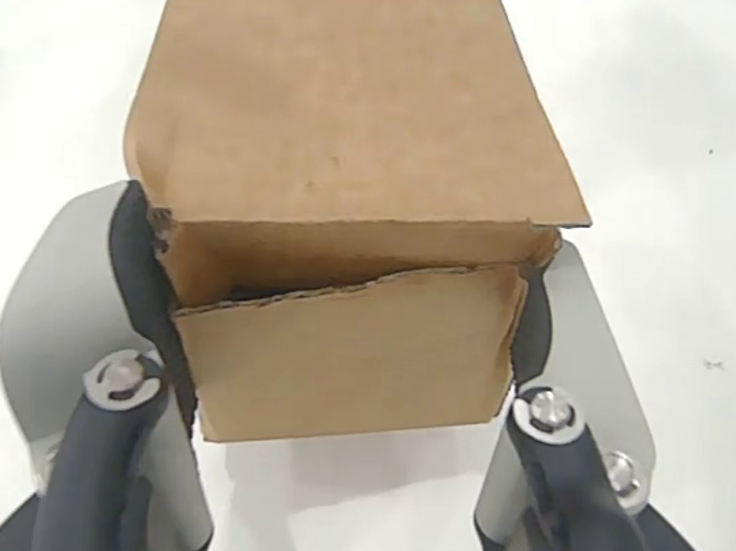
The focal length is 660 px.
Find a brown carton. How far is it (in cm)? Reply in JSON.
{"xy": [355, 176], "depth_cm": 11.1}
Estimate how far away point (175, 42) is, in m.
0.14
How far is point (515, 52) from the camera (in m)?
0.14
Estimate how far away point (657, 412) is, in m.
0.20
